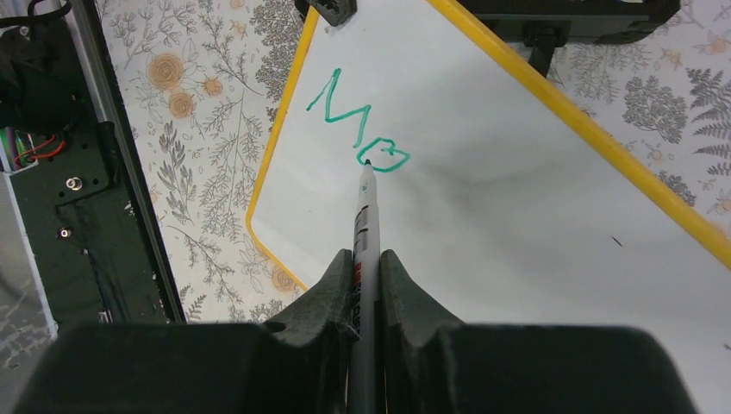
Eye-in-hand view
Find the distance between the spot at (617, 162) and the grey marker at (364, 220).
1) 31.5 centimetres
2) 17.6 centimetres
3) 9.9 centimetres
3)
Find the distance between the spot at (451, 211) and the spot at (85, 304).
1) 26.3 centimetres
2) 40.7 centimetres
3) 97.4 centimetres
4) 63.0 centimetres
2)
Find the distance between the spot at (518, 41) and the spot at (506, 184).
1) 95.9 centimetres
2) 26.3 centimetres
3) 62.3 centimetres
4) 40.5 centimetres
2)
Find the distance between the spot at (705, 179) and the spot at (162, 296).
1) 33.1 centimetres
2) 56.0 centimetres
2)
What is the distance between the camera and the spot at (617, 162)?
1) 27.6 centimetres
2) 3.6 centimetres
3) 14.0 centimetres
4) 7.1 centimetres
3)
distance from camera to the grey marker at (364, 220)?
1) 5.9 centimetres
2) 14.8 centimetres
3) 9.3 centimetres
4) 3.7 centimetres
2)
